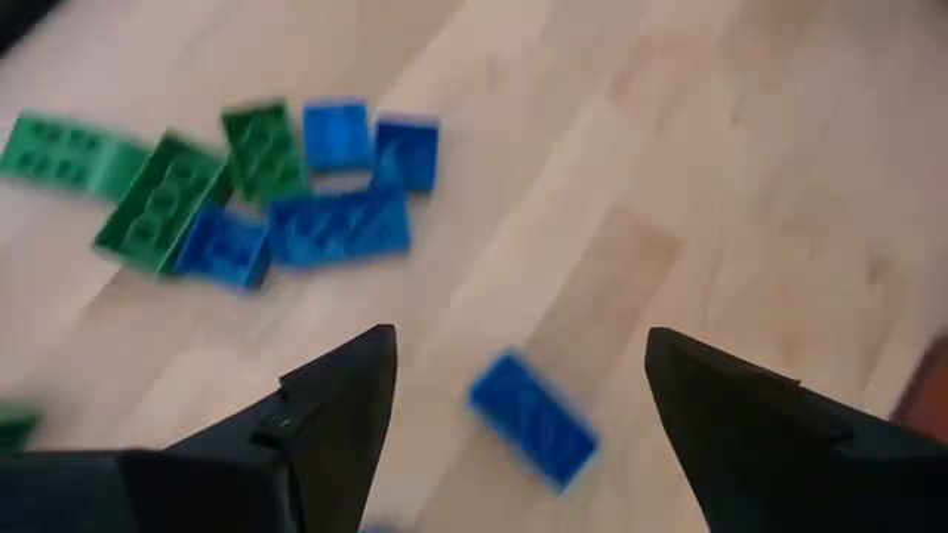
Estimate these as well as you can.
Query: Which direction, right or left, in the camera's frame, would you tell someone to slide the green block at (64, 154) so it sits level with the gripper side to side?
Result: right
Query: Drawing a vertical divider line midway between the green block at (64, 154) and the blue block at (514, 400), which side of it is the green block at (64, 154) on, left or right?
Result: left
